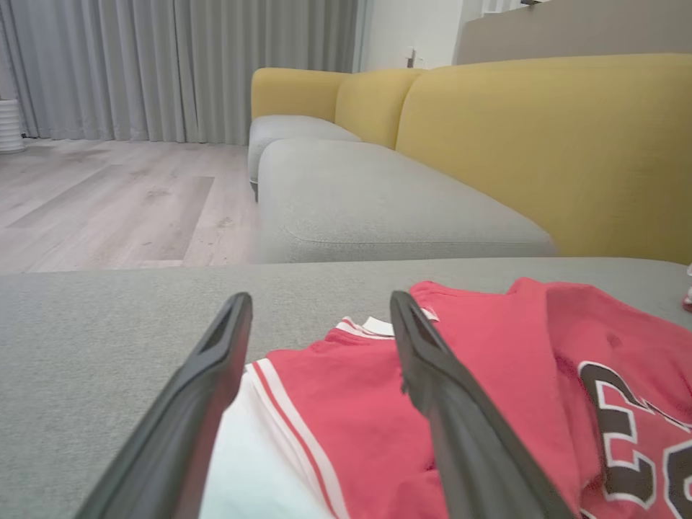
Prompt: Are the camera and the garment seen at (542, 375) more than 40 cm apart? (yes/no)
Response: no

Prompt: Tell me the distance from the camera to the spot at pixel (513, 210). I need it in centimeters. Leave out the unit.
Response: 83.6

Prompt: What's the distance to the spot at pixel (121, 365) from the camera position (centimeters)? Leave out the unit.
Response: 22.6

